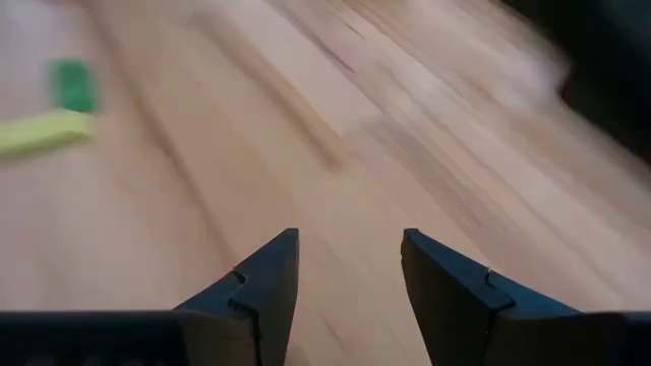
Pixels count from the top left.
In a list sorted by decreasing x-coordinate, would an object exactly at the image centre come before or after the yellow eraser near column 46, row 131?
Before.

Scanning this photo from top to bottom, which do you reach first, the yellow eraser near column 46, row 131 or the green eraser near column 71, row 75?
The green eraser.

